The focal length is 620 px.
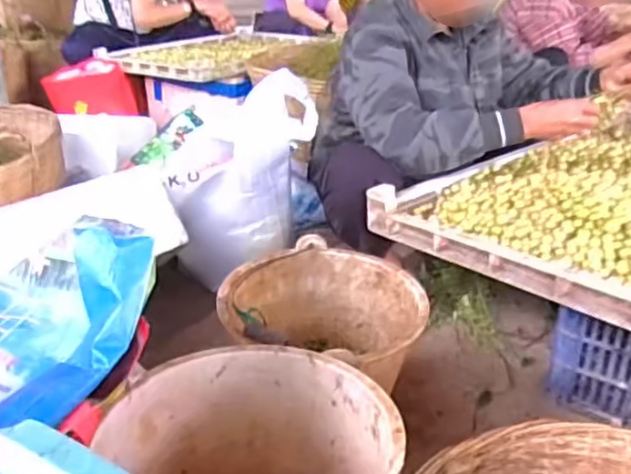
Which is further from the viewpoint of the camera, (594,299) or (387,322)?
(387,322)

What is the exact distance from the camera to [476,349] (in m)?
1.133

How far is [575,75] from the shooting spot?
1.185m

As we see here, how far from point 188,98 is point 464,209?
4.197 ft

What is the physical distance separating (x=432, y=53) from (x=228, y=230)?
50.8 centimetres

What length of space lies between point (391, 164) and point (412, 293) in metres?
0.256

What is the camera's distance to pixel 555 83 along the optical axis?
1234mm

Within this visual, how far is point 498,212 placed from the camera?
0.958 m

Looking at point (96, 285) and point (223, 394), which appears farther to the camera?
point (223, 394)

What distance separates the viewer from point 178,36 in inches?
97.84

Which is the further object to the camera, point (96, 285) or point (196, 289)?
point (196, 289)

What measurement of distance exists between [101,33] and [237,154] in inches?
54.23

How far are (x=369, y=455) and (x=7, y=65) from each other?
72.03 inches

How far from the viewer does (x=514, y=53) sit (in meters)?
1.283

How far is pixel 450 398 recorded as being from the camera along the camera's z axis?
1.026 meters

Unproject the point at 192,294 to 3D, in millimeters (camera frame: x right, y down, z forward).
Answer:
(-260, 122, 1289)

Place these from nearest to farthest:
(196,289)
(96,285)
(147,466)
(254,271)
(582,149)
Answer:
(96,285) → (147,466) → (254,271) → (582,149) → (196,289)

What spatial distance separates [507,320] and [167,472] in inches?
29.27

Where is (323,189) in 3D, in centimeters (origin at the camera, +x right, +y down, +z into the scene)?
(1.3, -8.2, 106.3)

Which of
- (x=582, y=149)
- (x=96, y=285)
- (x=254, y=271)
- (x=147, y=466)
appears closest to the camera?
(x=96, y=285)

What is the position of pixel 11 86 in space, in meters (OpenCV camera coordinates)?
(-1.004, -0.498, 1.978)

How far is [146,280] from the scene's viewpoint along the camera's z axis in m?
0.661

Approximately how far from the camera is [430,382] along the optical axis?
1056 millimetres
